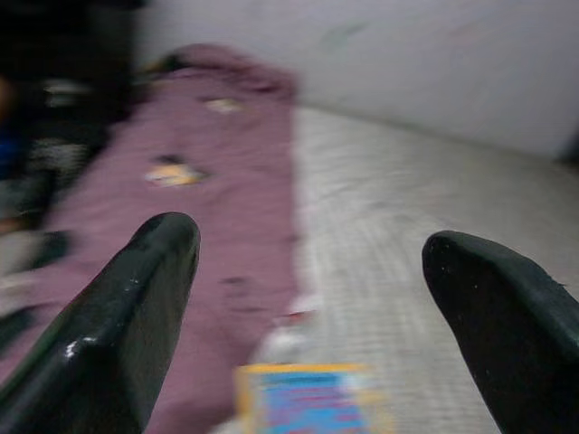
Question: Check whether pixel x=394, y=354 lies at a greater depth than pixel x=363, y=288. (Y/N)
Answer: N

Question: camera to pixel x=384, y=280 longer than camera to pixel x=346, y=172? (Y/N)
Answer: N

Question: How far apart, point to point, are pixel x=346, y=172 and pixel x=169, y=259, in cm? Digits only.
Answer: 91.8

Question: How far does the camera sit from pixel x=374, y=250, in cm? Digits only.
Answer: 70.6

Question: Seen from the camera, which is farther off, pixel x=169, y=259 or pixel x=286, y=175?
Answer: pixel x=286, y=175

